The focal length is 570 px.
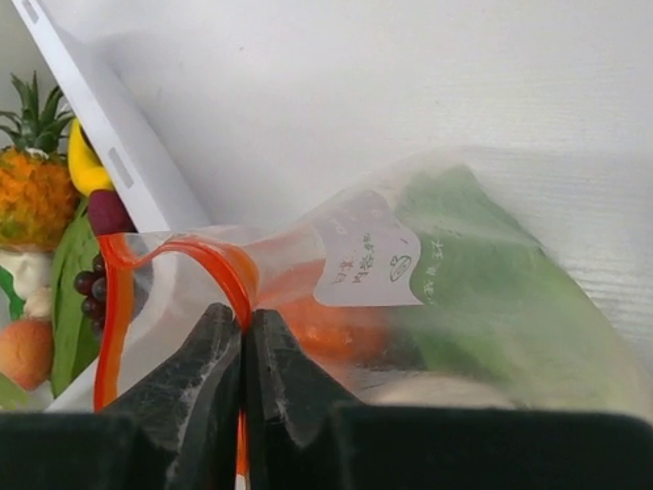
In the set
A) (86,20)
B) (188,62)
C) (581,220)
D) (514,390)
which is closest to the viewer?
(514,390)

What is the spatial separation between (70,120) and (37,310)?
0.688 ft

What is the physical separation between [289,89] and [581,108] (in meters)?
0.230

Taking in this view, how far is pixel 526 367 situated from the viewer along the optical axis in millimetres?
360

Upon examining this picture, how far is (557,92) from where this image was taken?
1.323 feet

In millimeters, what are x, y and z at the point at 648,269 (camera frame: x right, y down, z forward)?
(189, 15, 361)

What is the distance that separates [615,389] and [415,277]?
12.9 centimetres

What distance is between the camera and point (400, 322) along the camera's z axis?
0.367 m

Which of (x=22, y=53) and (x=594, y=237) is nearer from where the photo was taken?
(x=594, y=237)

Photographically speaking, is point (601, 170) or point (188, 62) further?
point (188, 62)

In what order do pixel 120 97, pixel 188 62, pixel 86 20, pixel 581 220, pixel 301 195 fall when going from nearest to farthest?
1. pixel 581 220
2. pixel 301 195
3. pixel 120 97
4. pixel 188 62
5. pixel 86 20

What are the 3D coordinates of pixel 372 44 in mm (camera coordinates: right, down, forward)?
(36, -165, 473)

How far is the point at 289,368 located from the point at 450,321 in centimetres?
28.5

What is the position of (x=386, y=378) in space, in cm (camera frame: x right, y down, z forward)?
(3.5, 8.2, 35.3)

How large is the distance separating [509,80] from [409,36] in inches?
3.55

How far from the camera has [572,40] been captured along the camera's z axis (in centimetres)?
40.5

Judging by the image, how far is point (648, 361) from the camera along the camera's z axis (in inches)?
13.85

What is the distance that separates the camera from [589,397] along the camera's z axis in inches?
13.72

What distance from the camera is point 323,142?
476mm

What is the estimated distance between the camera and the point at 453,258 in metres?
0.387

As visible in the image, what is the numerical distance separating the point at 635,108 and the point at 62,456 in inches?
16.43

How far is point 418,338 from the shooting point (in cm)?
36.6

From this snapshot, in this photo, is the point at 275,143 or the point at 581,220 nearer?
the point at 581,220
